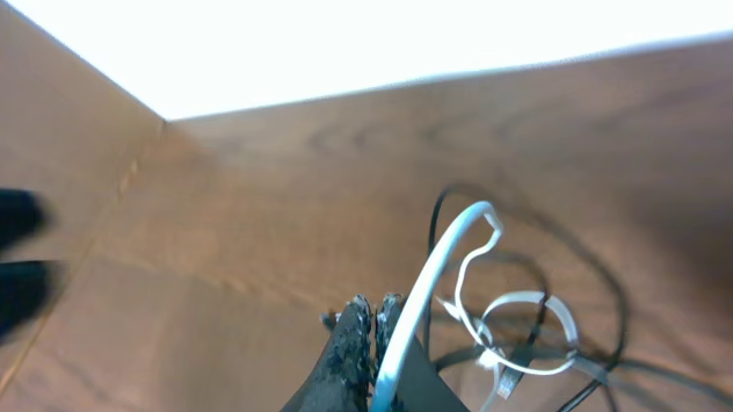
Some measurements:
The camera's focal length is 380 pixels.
sensor-to-spot at pixel <340, 192> distance	52.5 cm
the spot at pixel <615, 30> distance from lens	40.6 cm
measured distance the spot at pixel <213, 252> to the spot at pixel <340, 192>	23.5 cm
the spot at pixel <615, 30>–the spot at pixel <717, 72> distance	10.2 cm
the spot at pixel <213, 252> or the spot at pixel <717, 72> in front	The spot at pixel <717, 72>
the spot at pixel <457, 360> → the spot at pixel <123, 320> length	56.2 cm
camera proximity the spot at pixel <208, 304> vs the spot at pixel <457, 360>	The spot at pixel <457, 360>
